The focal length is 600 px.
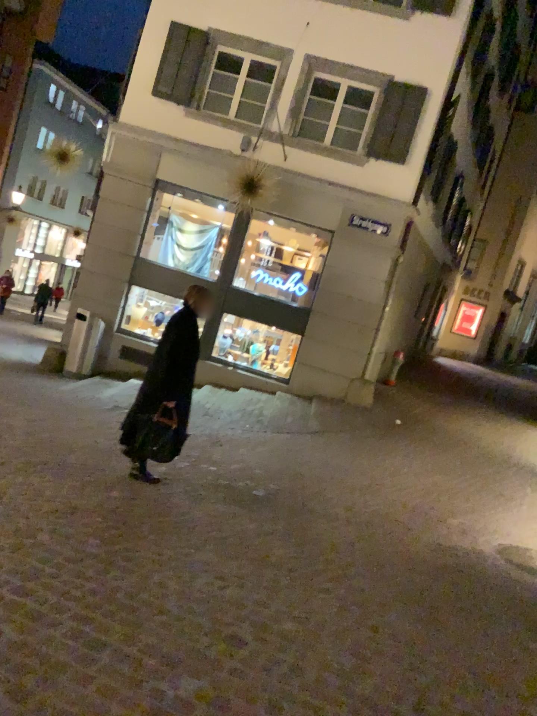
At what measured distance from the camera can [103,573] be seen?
2.89 metres

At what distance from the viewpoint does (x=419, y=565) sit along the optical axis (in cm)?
400

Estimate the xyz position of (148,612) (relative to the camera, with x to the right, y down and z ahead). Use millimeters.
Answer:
(-524, 1152, 2621)

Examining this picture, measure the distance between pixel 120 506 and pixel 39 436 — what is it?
1.46 meters

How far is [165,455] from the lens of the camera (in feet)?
14.9

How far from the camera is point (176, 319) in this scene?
4.38 m

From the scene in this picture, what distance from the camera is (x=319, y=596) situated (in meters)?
3.19

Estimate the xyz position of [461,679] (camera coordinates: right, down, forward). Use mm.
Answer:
(879, 1494, 2707)

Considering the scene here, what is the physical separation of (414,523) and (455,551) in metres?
0.48

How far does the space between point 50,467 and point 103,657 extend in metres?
2.30

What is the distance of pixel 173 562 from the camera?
3193 mm

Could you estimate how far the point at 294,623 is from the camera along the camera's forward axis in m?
2.82

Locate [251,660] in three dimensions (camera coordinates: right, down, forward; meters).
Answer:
(-0.07, 1.27, 2.44)

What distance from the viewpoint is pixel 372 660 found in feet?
8.75

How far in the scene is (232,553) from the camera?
138 inches
